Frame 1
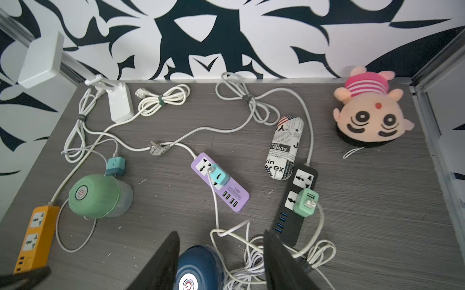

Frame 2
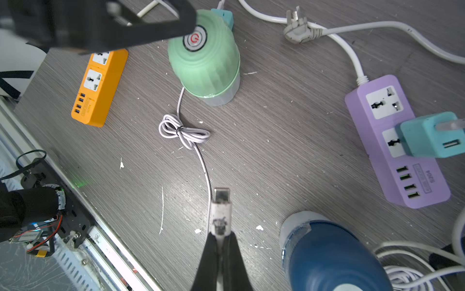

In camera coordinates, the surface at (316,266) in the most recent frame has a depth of 146 mm.
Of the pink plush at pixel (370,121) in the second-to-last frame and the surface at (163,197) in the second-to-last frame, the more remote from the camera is the surface at (163,197) in the second-to-last frame.
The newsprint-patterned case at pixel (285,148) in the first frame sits 374 mm from the camera.
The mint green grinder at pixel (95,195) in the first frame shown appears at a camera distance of 333 mm.
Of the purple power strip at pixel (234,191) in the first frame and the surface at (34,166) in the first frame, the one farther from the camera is the surface at (34,166) in the first frame.
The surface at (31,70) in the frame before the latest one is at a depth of 299 mm.
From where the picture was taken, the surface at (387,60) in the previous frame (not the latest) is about 425 mm away.
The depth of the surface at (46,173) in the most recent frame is 345 mm.
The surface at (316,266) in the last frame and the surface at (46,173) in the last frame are 504 mm apart.
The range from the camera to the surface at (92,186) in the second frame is 333 mm.
